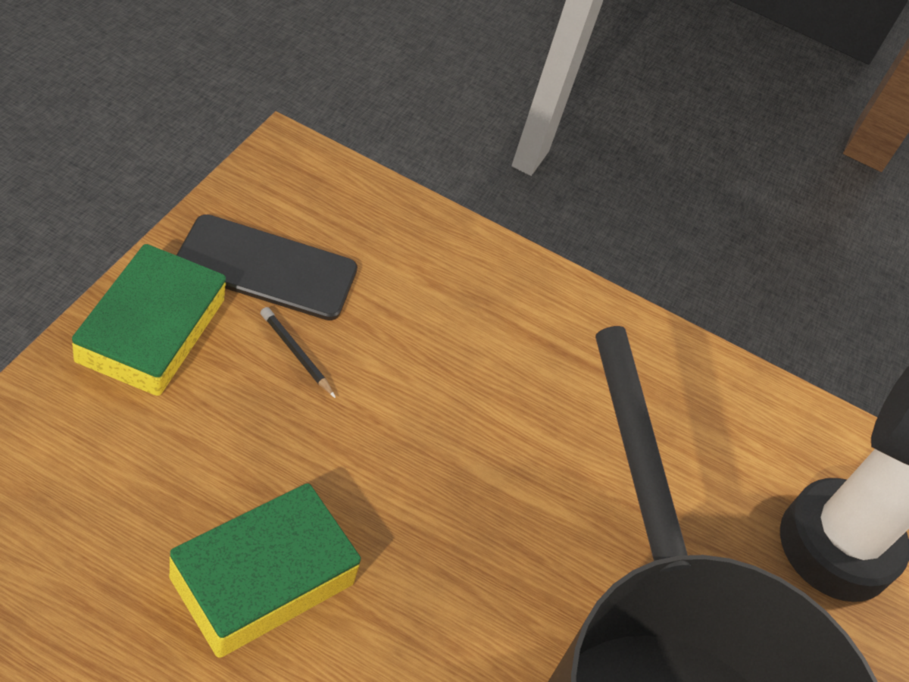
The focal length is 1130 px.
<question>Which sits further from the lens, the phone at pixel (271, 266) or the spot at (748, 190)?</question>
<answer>the spot at (748, 190)</answer>
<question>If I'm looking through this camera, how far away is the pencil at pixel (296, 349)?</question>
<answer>3 ft</answer>
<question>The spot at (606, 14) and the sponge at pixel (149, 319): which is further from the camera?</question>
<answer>the spot at (606, 14)</answer>
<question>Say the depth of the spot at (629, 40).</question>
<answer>9 ft</answer>
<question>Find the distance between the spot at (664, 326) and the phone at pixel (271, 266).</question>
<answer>1 ft</answer>
